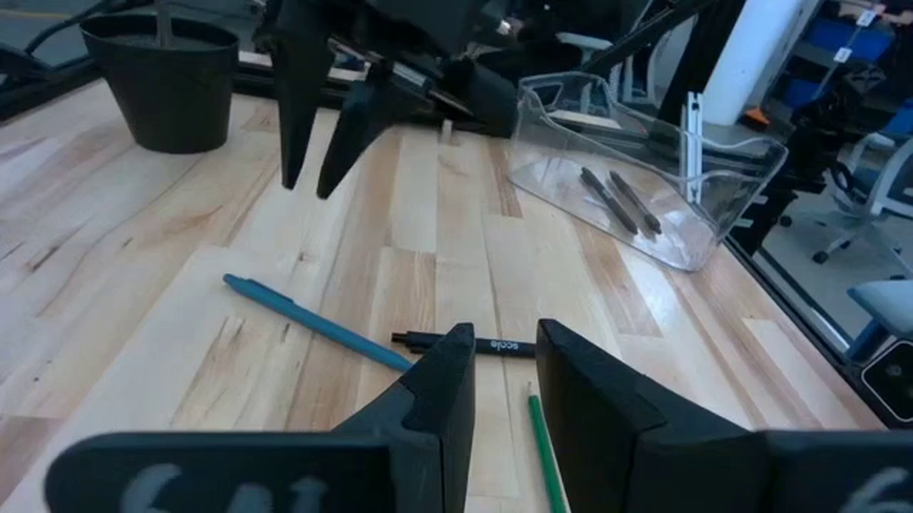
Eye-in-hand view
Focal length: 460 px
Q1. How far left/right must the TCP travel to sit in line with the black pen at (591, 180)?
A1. Right 12.0 cm

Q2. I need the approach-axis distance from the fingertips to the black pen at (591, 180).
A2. Around 37.2 cm

